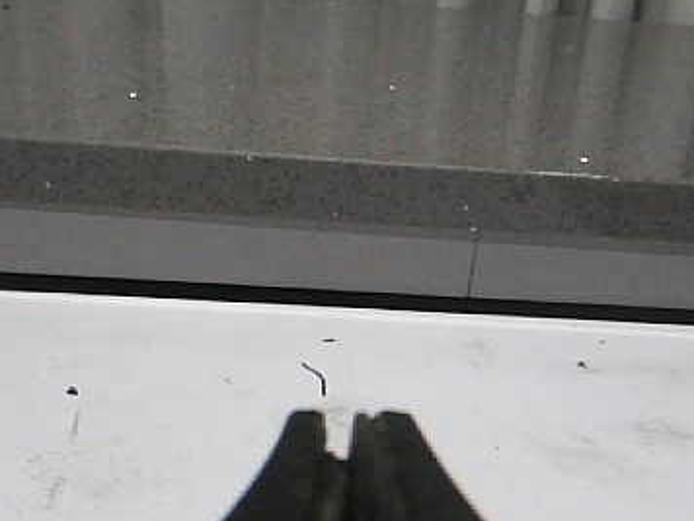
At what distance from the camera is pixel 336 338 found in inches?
21.92

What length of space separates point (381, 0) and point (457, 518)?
1.118m

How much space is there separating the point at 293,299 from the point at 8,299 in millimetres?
169

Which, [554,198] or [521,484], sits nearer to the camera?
[521,484]

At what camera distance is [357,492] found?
11.3 cm

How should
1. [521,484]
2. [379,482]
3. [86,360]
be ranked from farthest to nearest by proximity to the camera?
[86,360] > [521,484] > [379,482]

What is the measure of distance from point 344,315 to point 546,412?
0.475ft

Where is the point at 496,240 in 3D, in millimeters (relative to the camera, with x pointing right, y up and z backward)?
(92, 12, -586)

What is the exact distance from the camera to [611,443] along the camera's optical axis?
477 millimetres

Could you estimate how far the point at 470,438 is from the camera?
1.549ft

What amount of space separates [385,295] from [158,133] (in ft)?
0.562

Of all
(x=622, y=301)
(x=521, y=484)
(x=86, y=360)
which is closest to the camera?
(x=521, y=484)

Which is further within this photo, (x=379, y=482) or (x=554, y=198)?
(x=554, y=198)

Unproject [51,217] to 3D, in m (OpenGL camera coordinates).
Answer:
(-0.175, 0.025, -0.570)

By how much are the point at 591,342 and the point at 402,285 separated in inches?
4.74

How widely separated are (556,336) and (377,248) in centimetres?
12.2

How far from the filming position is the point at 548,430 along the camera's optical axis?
1.589 ft

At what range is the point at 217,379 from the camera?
50.6 cm

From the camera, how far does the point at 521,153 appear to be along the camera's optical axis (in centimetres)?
59.8

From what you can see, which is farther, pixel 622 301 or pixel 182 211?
pixel 622 301

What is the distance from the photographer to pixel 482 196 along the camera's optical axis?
56.8 centimetres

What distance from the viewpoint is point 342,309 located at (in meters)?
0.595

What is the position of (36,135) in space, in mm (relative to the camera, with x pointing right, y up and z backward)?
(-178, 72, -554)
